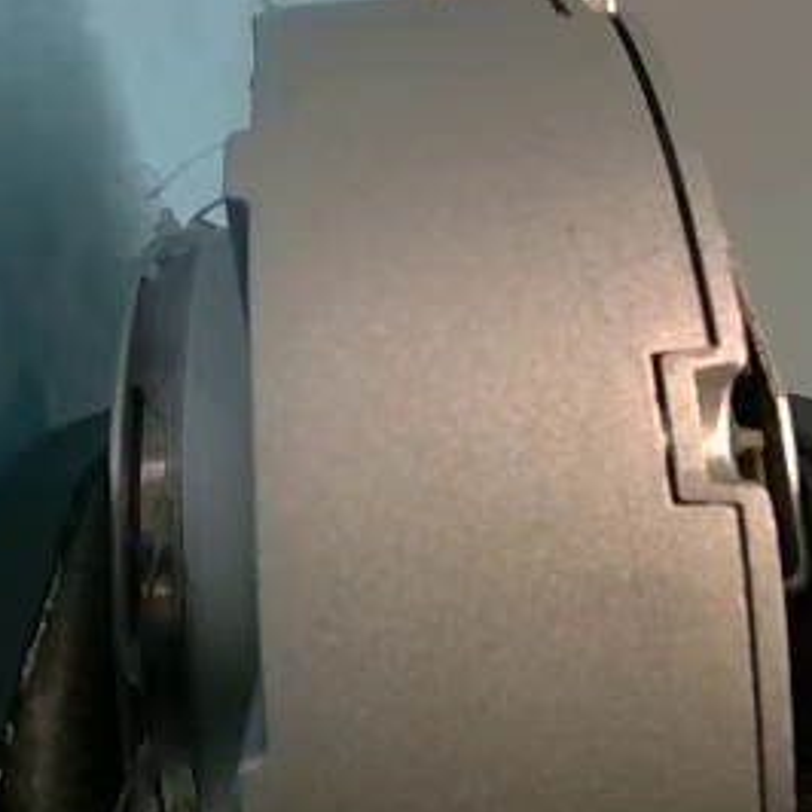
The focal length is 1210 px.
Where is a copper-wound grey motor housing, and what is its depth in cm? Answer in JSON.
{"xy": [456, 453], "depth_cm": 6.8}
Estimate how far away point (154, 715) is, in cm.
8.0
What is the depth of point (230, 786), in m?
0.08
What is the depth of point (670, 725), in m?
0.06
